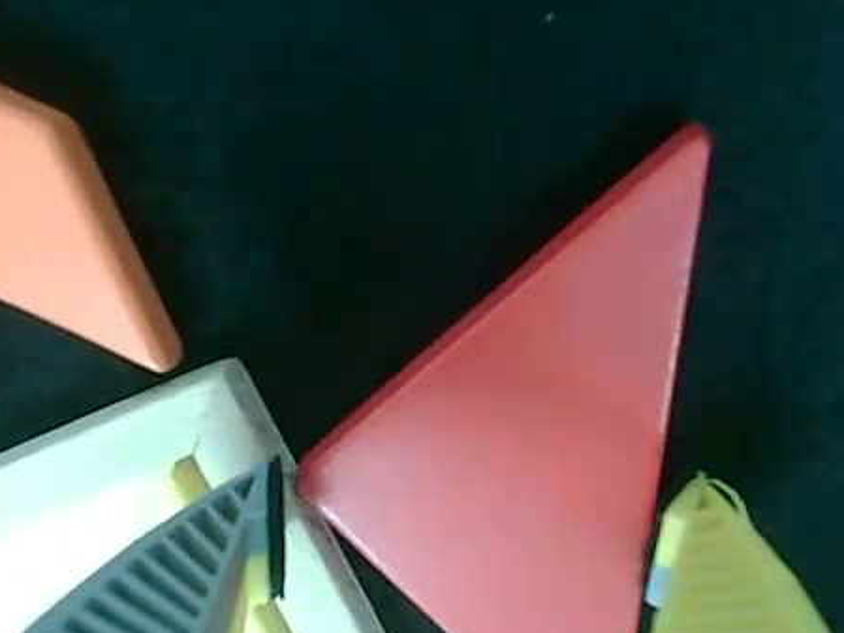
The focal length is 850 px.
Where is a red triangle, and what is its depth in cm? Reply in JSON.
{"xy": [529, 466], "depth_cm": 11.3}
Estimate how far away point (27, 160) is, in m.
0.109
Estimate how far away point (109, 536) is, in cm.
13.6
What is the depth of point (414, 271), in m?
0.115
